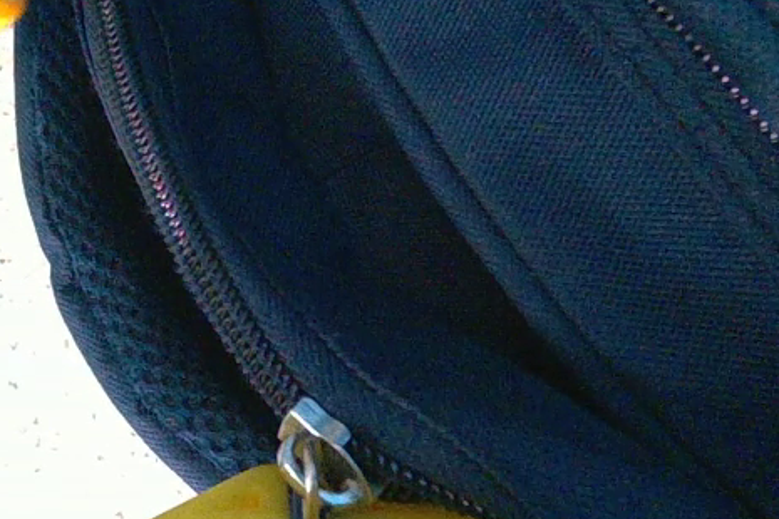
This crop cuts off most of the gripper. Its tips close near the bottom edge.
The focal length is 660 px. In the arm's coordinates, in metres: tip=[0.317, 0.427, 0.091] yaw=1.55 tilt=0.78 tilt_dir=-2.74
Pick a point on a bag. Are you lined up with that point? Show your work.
Bag: pixel (446, 148)
Spot straight below the gripper: (432, 469)
Offset right in the image ≈ 0.021 m
Offset up in the image ≈ 0.051 m
Image right, in the arm's axes = (cos(yaw), sin(yaw)) = (cos(1.55), sin(1.55)) = (0.021, 1.000)
Image up, in the arm's axes = (-sin(yaw), cos(yaw)) = (-1.000, 0.021)
Move = offset right × image right + offset up × image up = 0.021 × (0.021, 1.000) + 0.051 × (-1.000, 0.021) = (-0.051, 0.022) m
Goal = tip + move = (0.317, 0.427) + (-0.051, 0.022) = (0.266, 0.449) m
Length of the move = √((-0.051)² + 0.022²) = 0.056 m
Lined up (within 0.02 m)? 0.056 ≥ 0.02, so no
